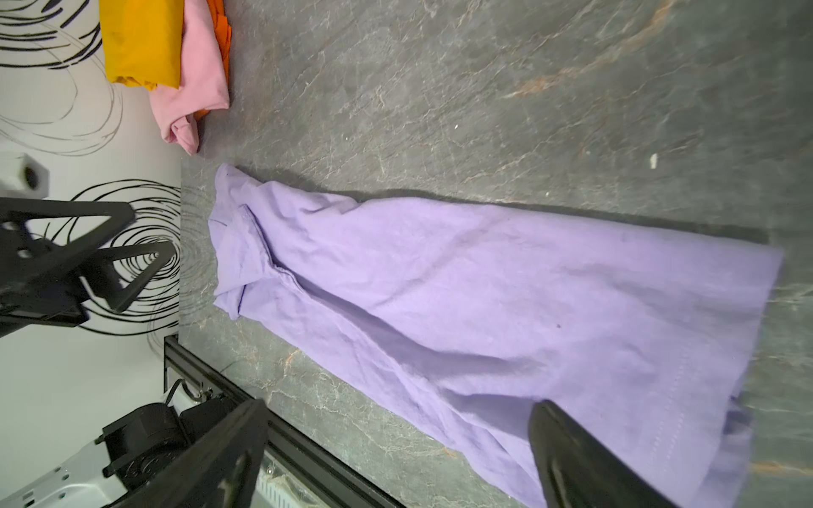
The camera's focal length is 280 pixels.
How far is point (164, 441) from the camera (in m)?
0.385
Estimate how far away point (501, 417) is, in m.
0.203
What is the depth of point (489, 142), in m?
0.241
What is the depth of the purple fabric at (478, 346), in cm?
21.7
